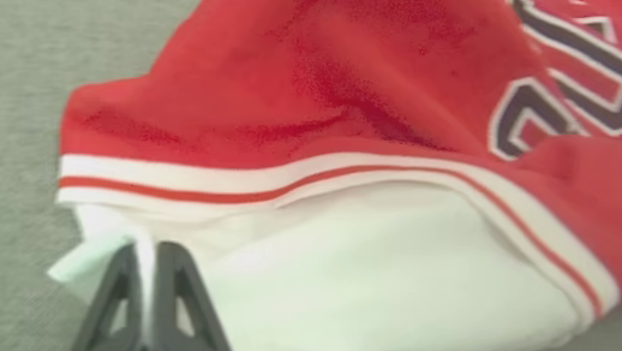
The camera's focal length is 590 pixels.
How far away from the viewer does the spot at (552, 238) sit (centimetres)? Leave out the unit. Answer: 16.2
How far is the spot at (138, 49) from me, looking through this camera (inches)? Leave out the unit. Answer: 8.4
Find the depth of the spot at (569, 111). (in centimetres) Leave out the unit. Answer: 22.0
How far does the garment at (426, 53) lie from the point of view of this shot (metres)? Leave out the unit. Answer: 0.198
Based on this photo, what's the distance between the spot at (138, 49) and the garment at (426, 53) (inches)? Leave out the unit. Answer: 3.8
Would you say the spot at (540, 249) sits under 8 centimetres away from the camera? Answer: No
